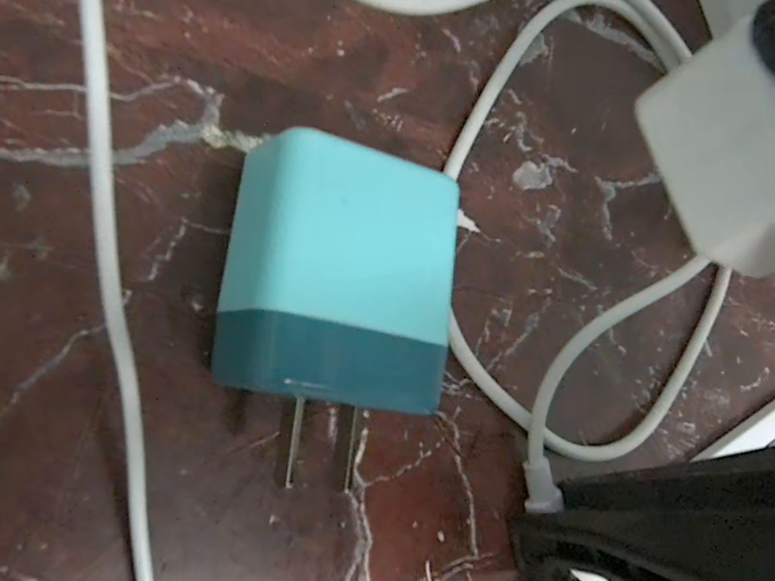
Can you estimate how wide the teal charger at (334,305) actually is? Report lengths in inches.
Answer:
Close to 1.7 inches.
Give the depth of the teal charger at (334,305) relative to the camera. Report lengths in inches.
Answer:
Estimated at 5.3 inches.
